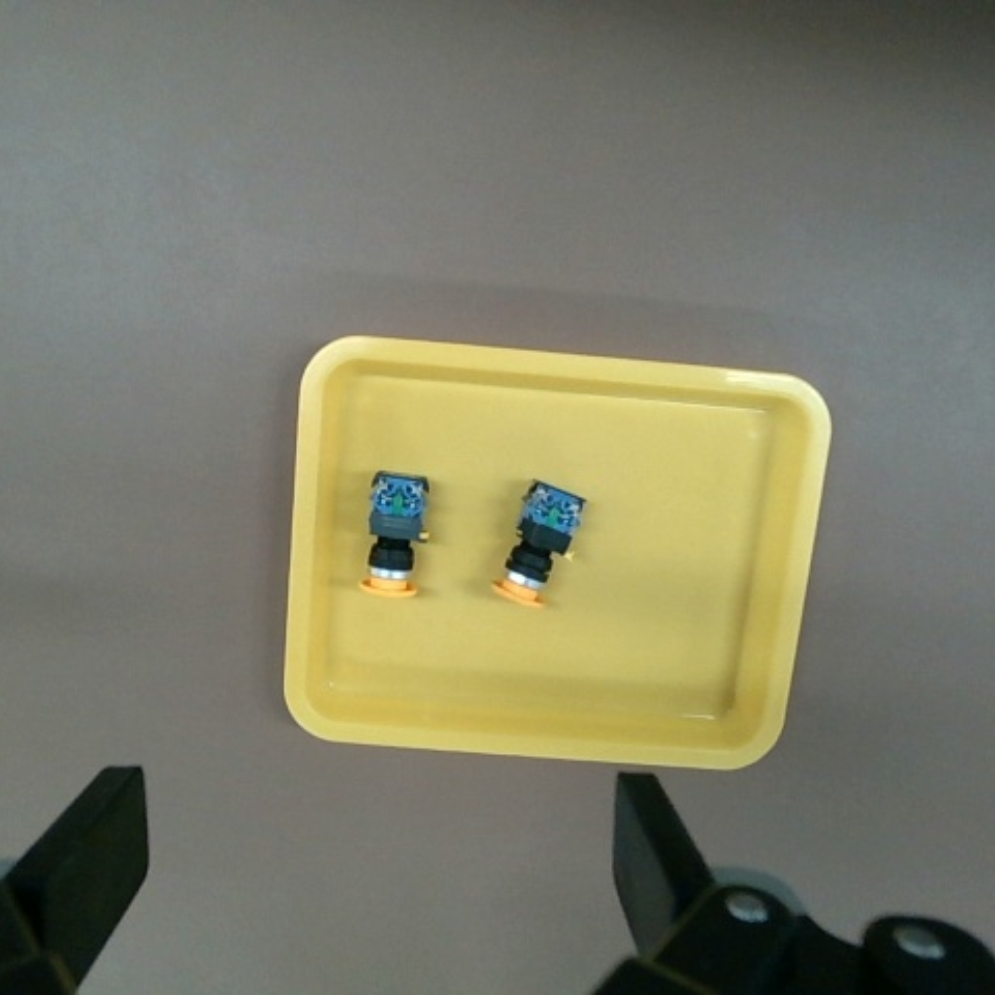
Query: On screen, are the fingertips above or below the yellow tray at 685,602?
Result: below
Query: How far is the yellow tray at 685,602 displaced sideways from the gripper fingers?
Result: right: 18.0 cm
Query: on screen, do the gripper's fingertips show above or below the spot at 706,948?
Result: above
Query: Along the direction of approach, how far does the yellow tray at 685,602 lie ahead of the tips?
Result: 37.8 cm
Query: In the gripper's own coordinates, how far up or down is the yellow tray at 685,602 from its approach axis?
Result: down: 5.4 cm
